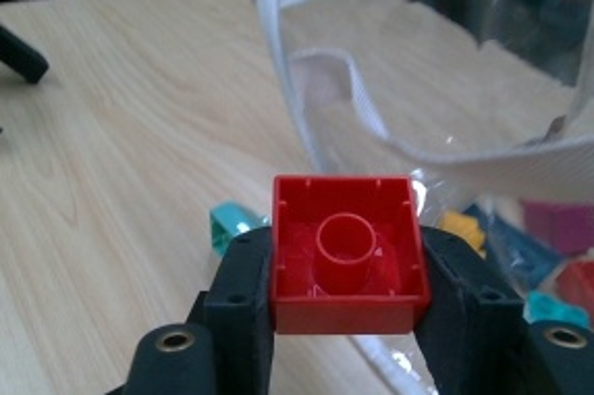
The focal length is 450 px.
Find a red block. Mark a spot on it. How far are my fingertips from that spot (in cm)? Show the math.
Where the fingertips would meet: pixel (342, 257), depth ≈ 11.2 cm
Red block: pixel (347, 271), depth ≈ 9.3 cm
Forward = object depth − fingertip depth = 9.3 − 11.2 = -1.9 cm
Right of the fingertips ≈ 0.0 cm
Down from the fingertips ≈ 0.2 cm
Distance = √(forward² + right² + down²) = √((-1.9)² + 0.0² + 0.2²) = 1.9 cm
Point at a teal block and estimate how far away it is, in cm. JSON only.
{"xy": [235, 219], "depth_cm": 24.1}
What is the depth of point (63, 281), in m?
0.237
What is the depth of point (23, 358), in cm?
20.7
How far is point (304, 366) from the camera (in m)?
0.221
